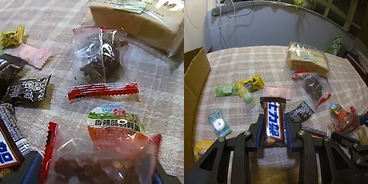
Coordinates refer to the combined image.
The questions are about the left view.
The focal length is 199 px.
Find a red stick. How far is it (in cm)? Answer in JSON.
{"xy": [103, 90], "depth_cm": 15.7}
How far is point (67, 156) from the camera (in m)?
0.103
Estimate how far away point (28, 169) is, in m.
0.093
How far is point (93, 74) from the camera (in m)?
0.158
